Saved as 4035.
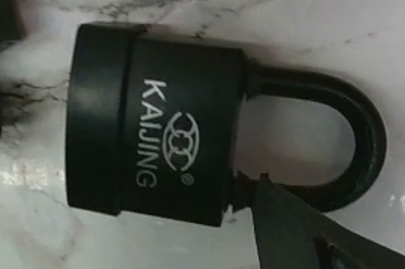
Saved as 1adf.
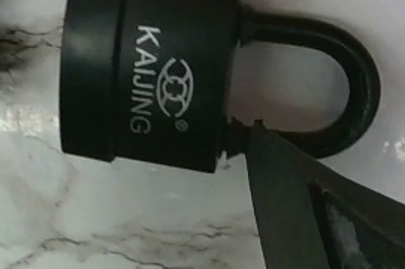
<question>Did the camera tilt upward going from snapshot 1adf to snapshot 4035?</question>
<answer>Yes.</answer>
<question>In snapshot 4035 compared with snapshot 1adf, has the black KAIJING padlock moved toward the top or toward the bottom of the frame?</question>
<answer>Toward the bottom.</answer>
